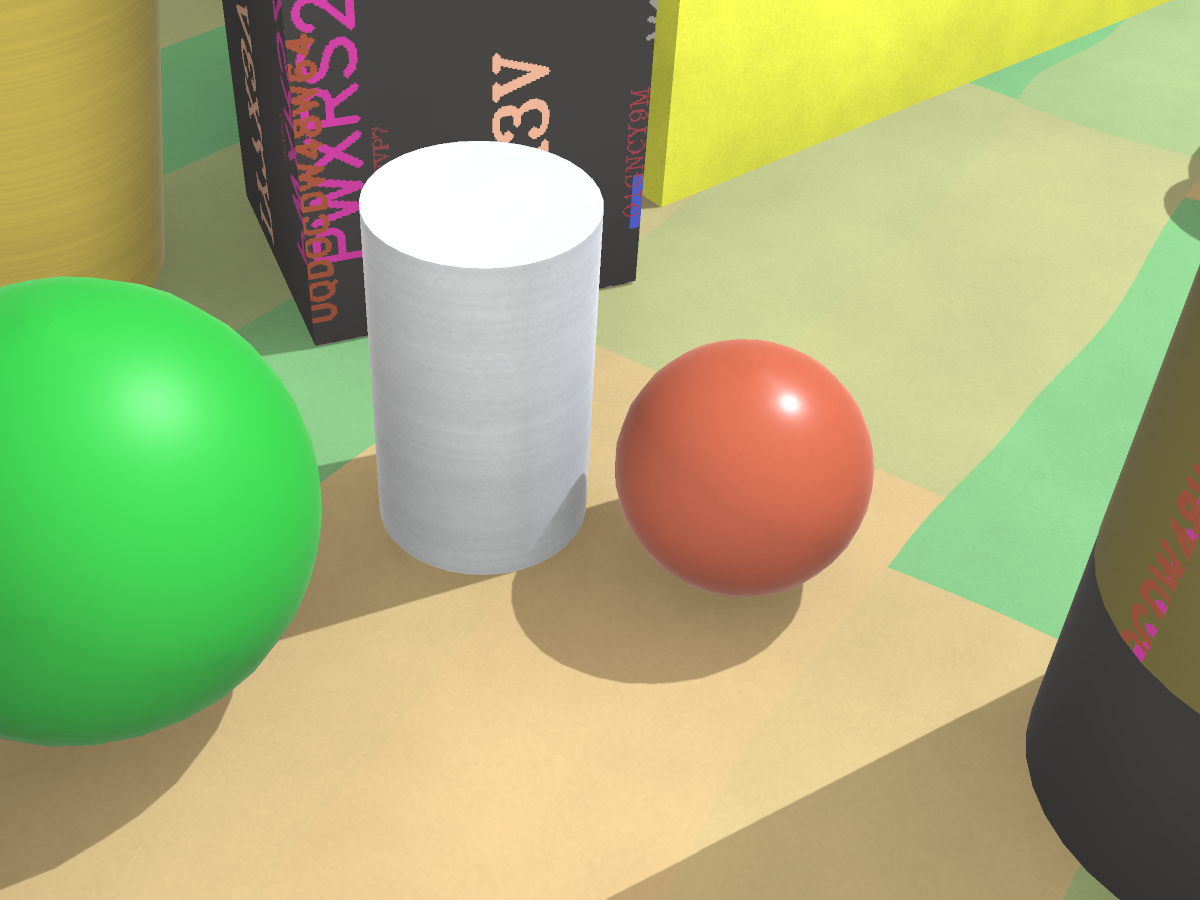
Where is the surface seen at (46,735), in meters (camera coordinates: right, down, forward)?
(-0.074, 0.038, 0.192)

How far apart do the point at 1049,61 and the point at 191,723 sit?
0.31 metres

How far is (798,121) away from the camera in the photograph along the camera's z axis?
361mm

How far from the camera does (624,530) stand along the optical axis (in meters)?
0.26

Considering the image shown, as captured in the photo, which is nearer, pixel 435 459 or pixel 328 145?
pixel 435 459

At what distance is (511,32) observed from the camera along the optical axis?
0.27m

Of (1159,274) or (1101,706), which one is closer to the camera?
(1101,706)

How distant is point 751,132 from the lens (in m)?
0.35

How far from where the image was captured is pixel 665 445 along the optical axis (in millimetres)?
224

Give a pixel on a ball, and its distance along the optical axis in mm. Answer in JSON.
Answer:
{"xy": [140, 510], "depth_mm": 179}

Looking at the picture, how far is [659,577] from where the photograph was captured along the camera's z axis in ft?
0.82

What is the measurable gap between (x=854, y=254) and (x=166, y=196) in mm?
160

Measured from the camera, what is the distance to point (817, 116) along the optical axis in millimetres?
365

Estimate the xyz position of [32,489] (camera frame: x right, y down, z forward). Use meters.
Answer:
(-0.069, 0.005, 0.175)

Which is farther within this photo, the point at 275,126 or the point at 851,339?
the point at 851,339

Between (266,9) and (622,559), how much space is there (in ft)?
0.39

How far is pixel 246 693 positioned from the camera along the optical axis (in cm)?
22.6

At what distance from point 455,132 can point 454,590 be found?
9.0 cm
